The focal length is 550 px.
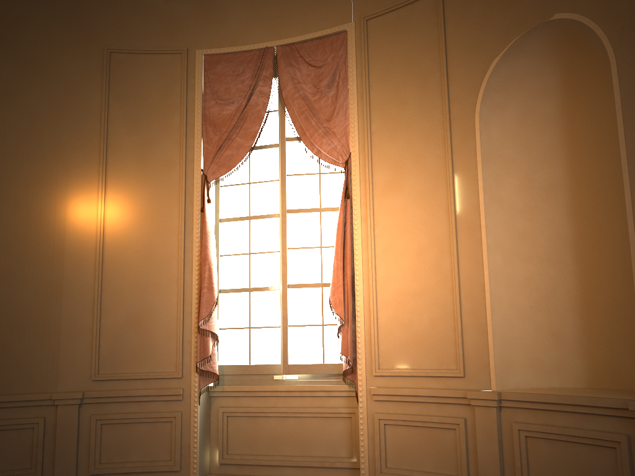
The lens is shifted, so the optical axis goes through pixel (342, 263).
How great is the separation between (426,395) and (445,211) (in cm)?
127

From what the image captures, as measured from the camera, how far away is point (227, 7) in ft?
15.8

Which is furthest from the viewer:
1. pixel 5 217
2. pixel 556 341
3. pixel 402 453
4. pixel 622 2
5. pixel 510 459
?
pixel 5 217

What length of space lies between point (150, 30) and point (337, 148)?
2041 millimetres

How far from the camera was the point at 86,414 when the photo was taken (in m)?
4.29

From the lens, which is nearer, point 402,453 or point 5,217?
point 402,453

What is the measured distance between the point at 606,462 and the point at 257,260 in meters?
2.97

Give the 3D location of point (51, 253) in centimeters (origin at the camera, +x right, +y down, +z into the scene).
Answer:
(-233, -8, 440)

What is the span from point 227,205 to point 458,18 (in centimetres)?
239

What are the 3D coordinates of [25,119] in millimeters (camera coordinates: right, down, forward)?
(-2590, -1175, 4483)

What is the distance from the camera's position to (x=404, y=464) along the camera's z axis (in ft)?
12.5

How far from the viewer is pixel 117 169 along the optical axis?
15.1 feet

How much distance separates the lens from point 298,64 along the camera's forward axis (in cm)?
460

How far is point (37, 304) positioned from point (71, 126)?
150 cm

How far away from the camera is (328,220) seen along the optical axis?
4.50 metres

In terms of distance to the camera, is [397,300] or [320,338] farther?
[320,338]

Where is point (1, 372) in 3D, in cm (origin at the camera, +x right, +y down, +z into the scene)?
(-259, 83, 417)

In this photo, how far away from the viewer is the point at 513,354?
3.57m

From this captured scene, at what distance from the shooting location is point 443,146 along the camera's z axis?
12.7ft

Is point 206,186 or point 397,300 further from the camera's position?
point 206,186

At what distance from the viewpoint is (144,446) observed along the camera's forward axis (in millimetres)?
4306

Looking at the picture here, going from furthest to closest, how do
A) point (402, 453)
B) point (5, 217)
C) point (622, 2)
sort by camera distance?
point (5, 217)
point (402, 453)
point (622, 2)

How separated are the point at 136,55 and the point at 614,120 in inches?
151
